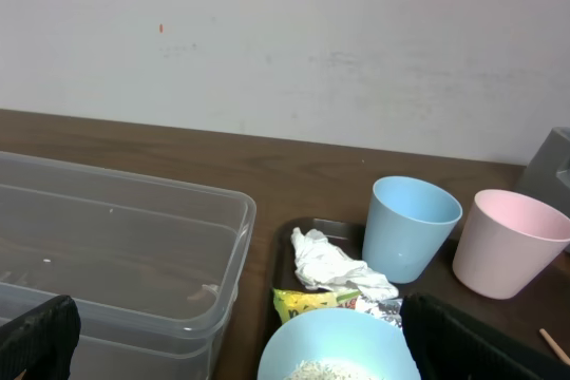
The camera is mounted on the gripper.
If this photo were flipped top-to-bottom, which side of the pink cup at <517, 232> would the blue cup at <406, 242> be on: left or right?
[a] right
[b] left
b
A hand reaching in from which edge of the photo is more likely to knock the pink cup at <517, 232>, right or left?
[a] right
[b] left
a
